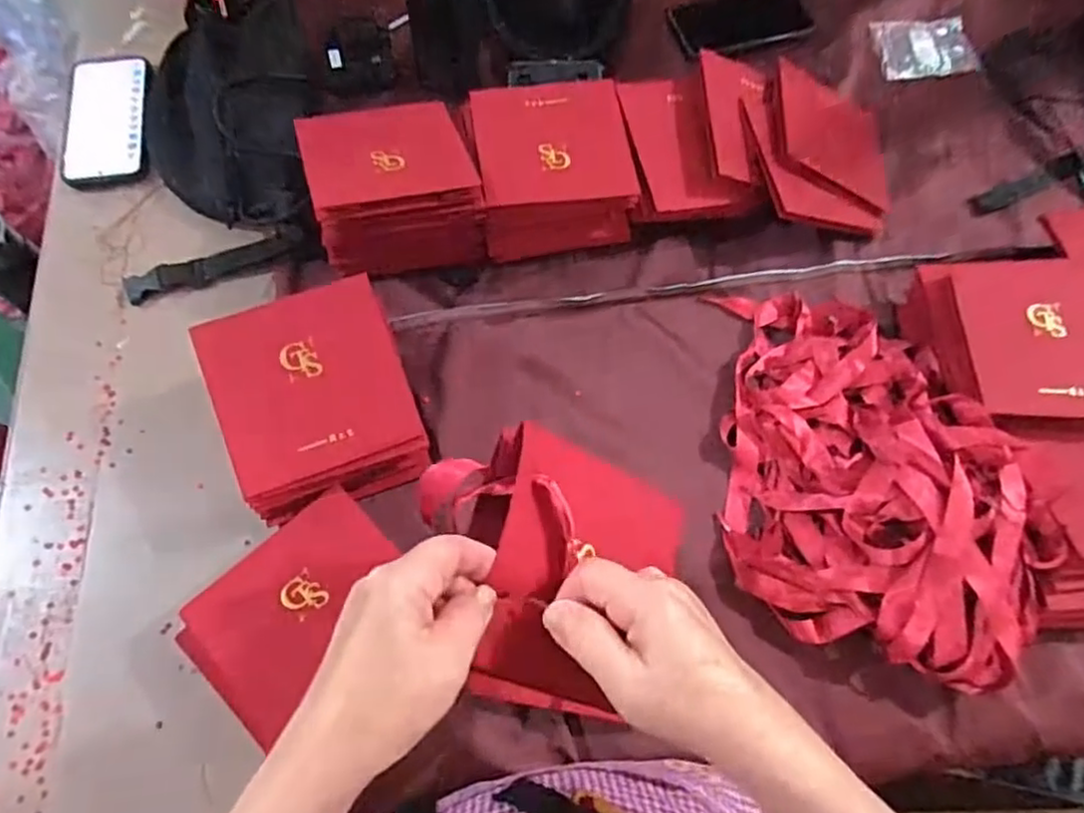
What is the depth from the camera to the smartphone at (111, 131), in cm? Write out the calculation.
Edge pixels: (108, 58), (102, 188)
Actual size across the line of sight ≈ 13.4 cm
Size in pixels = √((108 - 102)² + (188 - 58)²) = 130 px
Focal length ≈ 680 px
Depth = focal length · actual size / size in pixels = 680 · 13.4 / 130 = 70.1 cm
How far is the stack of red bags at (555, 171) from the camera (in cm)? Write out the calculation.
Edge pixels: (546, 84), (568, 250)
Actual size across the line of sight ≈ 16.4 cm
Size in pixels = √((568 - 546)² + (250 - 84)²) = 167 px
Depth = focal length · actual size / size in pixels = 680 · 16.4 / 167 = 66.8 cm
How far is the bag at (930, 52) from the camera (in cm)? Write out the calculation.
Edge pixels: (875, 51), (971, 43)
Actual size across the line of sight ≈ 11.4 cm
Size in pixels = √((971 - 875)² + (51 - 43)²) = 96 px
Depth = focal length · actual size / size in pixels = 680 · 11.4 / 96 = 80.8 cm
